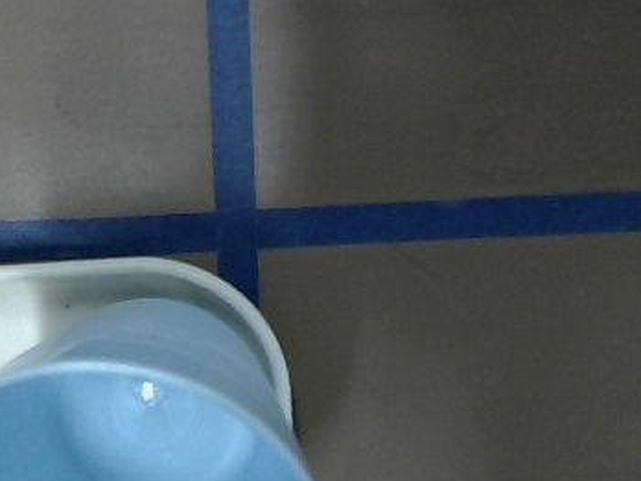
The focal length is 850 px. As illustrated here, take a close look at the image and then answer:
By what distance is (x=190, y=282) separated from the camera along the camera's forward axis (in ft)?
0.654

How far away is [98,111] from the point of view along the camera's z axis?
199 mm

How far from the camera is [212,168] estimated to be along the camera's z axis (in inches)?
8.03

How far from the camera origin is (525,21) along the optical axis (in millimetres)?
204

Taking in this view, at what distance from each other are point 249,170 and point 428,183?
4.3cm

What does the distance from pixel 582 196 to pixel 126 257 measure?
0.365 feet

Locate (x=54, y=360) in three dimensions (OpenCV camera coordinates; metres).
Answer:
(-0.047, 0.021, 0.147)

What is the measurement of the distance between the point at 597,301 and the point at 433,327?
1.61 inches

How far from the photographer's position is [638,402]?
0.733 feet

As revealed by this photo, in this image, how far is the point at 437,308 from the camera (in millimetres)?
215

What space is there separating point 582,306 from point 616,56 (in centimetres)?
6.1

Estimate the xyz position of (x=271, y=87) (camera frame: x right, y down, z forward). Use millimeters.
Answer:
(-12, -36, 202)

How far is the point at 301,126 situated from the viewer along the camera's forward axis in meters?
0.204

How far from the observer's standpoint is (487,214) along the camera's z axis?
0.695 feet

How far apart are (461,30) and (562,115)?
1.26 inches

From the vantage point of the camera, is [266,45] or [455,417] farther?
[455,417]

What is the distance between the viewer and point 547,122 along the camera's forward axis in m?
0.209

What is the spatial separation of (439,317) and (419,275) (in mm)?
12

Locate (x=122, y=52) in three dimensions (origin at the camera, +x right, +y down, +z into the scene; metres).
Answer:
(-0.046, -0.044, 0.197)
